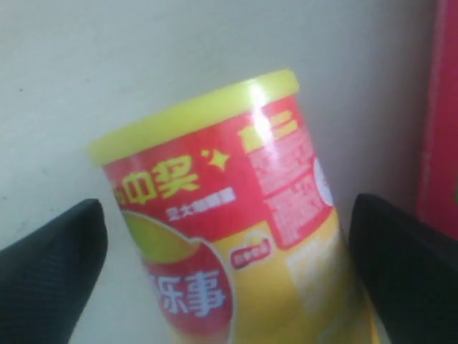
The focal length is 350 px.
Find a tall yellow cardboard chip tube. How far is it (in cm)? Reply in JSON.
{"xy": [222, 191], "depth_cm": 7.7}
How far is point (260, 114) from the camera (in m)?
0.08
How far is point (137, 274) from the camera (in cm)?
14.8
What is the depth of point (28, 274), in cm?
7.4
